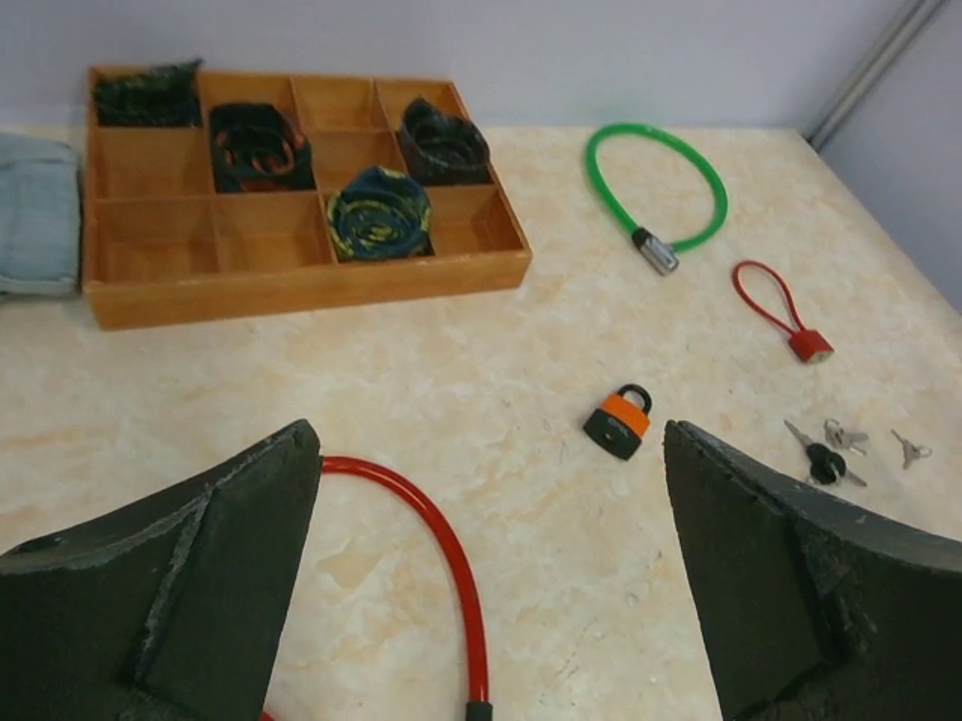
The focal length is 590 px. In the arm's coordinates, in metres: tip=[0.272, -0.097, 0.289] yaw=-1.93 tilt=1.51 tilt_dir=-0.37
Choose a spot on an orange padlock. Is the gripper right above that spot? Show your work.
Orange padlock: at (617, 427)
Spot straight below the gripper: (394, 648)
Offset right in the picture ~ 0.157 m
Offset up in the picture ~ 0.166 m
Picture right, in the arm's axes = (cos(yaw), sin(yaw)) = (cos(-1.93), sin(-1.93)) = (-0.352, -0.936)
Picture up, in the arm's axes = (-sin(yaw), cos(yaw)) = (0.936, -0.352)
Move = offset right * picture right + offset up * picture up = 0.157 * (-0.352, -0.936) + 0.166 * (0.936, -0.352) = (0.100, -0.205) m
Target = tip + move = (0.272, -0.097) + (0.100, -0.205) = (0.372, -0.302) m
Length of the move = sqrt(0.100**2 + (-0.205)**2) = 0.228 m
Lined up (within 0.02 m)? 0.228 >= 0.02, so no
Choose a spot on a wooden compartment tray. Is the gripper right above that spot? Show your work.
Wooden compartment tray: at (178, 251)
Spot straight below the gripper: (394, 648)
Offset right in the picture ~ -0.210 m
Offset up in the picture ~ 0.280 m
Picture right, in the arm's axes = (cos(yaw), sin(yaw)) = (cos(-1.93), sin(-1.93)) = (-0.352, -0.936)
Picture up, in the arm's axes = (-sin(yaw), cos(yaw)) = (0.936, -0.352)
Move = offset right * picture right + offset up * picture up = -0.210 * (-0.352, -0.936) + 0.280 * (0.936, -0.352) = (0.336, 0.098) m
Target = tip + move = (0.272, -0.097) + (0.336, 0.098) = (0.608, 0.001) m
Length of the move = sqrt(0.336**2 + 0.098**2) = 0.350 m
Lined up (within 0.02 m)? 0.350 >= 0.02, so no
